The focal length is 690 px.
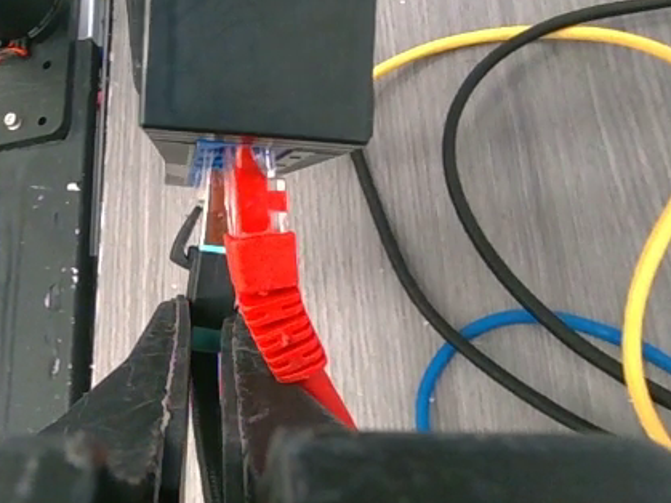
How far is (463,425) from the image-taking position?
1.020 ft

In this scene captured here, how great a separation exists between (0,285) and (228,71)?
1.159 feet

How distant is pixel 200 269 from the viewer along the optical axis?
128 millimetres

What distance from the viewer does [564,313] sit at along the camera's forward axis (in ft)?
1.03

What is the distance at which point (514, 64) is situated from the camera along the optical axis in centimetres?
35.6

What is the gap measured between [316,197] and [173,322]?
0.772 feet

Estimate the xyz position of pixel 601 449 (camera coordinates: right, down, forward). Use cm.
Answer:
(1.3, 1.0, 3.7)

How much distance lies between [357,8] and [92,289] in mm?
327

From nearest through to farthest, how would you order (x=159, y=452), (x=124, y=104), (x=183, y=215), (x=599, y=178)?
(x=159, y=452) → (x=599, y=178) → (x=183, y=215) → (x=124, y=104)

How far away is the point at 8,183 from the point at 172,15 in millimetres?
368

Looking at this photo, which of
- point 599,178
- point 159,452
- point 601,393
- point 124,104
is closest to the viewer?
point 159,452

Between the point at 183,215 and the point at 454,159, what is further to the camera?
the point at 183,215

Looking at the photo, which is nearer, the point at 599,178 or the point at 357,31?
the point at 357,31

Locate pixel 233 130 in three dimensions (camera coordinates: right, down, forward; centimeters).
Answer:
(-1.3, -1.5, 8.4)

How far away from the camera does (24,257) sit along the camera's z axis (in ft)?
1.26

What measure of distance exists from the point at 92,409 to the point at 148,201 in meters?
0.31

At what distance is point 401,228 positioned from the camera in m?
0.34

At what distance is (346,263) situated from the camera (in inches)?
13.54

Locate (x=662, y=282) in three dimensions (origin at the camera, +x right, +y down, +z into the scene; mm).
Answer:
(134, 13, 313)

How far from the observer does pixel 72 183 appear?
0.39m

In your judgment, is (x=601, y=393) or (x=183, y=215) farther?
(x=183, y=215)

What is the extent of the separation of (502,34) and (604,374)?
169mm

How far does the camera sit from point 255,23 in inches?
3.26
